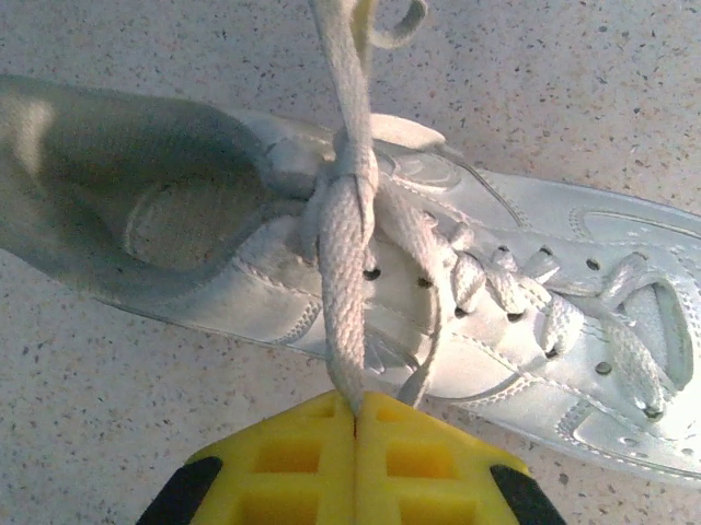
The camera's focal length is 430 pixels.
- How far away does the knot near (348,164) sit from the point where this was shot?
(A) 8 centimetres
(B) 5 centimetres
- (A) 8 centimetres
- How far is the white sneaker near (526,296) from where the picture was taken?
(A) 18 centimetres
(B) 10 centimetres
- (B) 10 centimetres
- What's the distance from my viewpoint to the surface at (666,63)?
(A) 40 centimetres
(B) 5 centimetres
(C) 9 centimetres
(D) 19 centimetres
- (D) 19 centimetres
